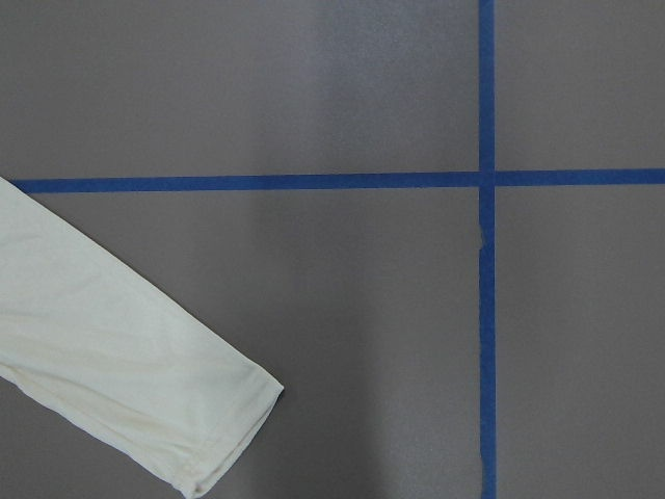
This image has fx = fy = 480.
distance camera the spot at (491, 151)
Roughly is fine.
0.32 meters

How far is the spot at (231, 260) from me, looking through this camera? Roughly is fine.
0.34 meters

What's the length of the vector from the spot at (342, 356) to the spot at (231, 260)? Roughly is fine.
0.10 meters

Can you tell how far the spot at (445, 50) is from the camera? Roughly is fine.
0.33 meters

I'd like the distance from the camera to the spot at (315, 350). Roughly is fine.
0.33 meters

